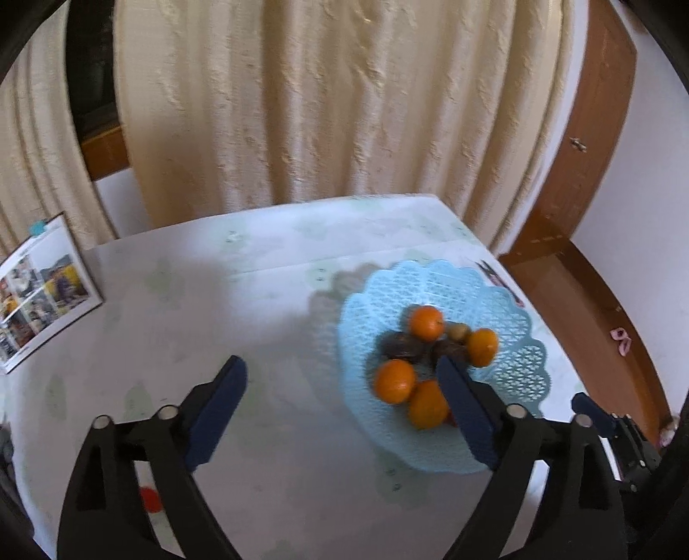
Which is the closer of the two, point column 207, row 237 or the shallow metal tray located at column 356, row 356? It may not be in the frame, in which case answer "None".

None

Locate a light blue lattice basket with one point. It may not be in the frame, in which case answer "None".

column 508, row 301

